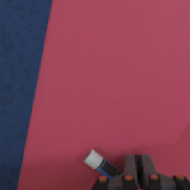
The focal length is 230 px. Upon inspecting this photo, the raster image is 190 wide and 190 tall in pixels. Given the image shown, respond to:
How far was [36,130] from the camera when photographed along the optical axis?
17.0 centimetres

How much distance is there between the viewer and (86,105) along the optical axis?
0.16 meters

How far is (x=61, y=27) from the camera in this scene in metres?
0.15

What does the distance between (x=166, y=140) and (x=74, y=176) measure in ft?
0.25

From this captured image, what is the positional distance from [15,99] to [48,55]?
37 mm

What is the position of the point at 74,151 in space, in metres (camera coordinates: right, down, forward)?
(-0.015, 0.042, 0.171)

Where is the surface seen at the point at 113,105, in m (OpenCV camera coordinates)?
(0.013, 0.008, 0.162)

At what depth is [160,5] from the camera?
147 mm

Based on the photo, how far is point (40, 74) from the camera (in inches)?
6.35

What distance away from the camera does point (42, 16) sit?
15.3 cm

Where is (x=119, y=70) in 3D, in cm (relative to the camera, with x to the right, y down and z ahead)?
(1.7, -1.7, 15.7)

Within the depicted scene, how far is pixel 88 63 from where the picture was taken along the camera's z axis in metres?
0.16

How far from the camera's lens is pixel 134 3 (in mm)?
148

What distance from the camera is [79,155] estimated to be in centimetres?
17.2
